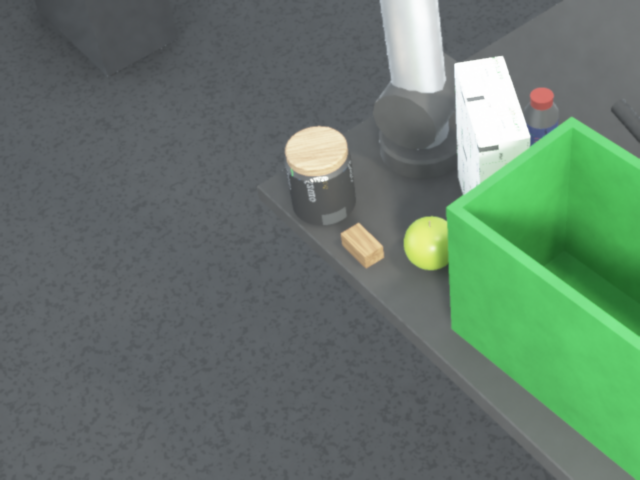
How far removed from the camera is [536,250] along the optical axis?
1.496m

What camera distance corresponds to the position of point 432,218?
60.34 inches

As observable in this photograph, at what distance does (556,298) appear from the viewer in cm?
124.5

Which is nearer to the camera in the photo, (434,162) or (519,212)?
(519,212)

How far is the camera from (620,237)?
4.700 ft

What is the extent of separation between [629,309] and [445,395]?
0.771 meters

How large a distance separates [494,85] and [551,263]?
0.793 feet

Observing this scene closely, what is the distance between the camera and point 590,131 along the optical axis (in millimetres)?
1379

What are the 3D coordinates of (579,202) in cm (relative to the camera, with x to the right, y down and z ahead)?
(31.4, -4.5, 146.0)

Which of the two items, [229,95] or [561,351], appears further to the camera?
[229,95]

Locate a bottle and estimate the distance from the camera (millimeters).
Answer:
[540, 114], 1611 millimeters

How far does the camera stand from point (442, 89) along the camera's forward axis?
1.593 metres

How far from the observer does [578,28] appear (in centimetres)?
183.7

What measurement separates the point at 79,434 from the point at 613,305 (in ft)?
3.734

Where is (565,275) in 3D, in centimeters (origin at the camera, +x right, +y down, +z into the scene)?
(30.9, 4.5, 152.1)

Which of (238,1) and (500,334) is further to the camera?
(238,1)

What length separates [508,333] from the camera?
1374 millimetres

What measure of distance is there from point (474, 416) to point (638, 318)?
29.38 inches
